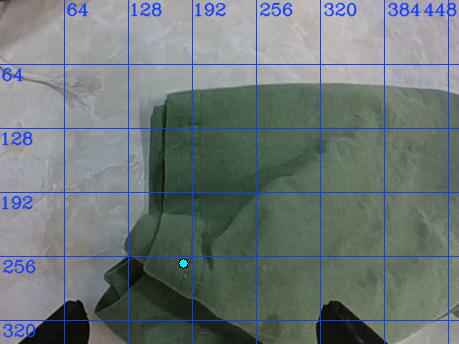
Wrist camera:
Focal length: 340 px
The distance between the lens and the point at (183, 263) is 14.3 cm.
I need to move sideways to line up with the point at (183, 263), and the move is 0.8 cm to the left.
